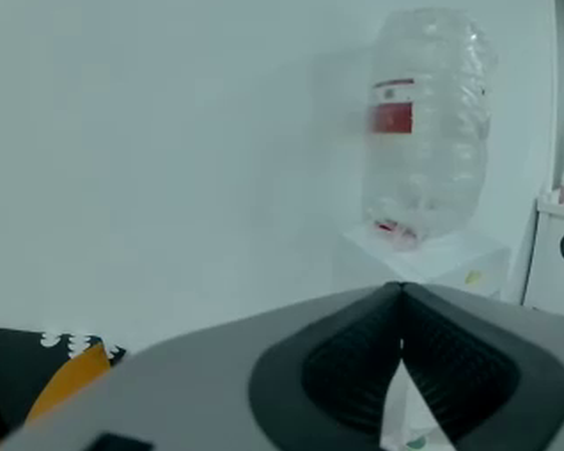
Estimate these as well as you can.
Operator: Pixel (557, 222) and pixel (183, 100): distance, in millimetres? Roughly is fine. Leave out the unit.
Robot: 1523
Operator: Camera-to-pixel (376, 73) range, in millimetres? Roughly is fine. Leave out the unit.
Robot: 438
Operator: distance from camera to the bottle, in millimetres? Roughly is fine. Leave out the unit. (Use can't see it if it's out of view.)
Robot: 388
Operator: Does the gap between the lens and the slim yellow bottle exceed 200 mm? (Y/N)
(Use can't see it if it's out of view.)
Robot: can't see it
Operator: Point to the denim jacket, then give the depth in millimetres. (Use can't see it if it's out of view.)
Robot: can't see it
